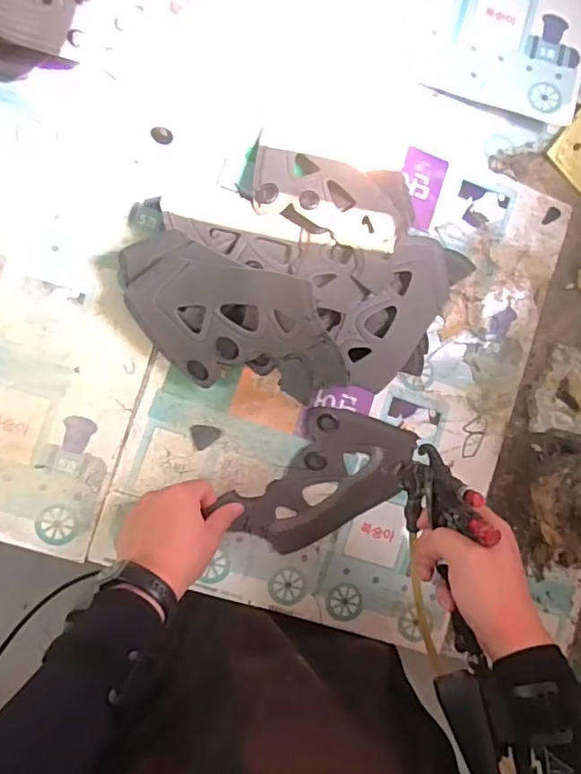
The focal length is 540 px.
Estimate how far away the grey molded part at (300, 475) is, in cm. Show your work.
Endpoints: (273, 549), (398, 427)
Real size ≈ 18.4 cm
Size in the image = √((398 - 273)² + (549 - 427)²) = 175 px
Depth = focal length × real size / size in the image = 540 × 18.4 / 175 = 56.8 cm
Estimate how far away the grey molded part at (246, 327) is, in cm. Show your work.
Endpoints: (121, 282), (347, 369)
Real size ≈ 22.6 cm
Size in the image = √((347 - 121)² + (369 - 282)²) = 242 px
Depth = focal length × real size / size in the image = 540 × 22.6 / 242 = 50.4 cm
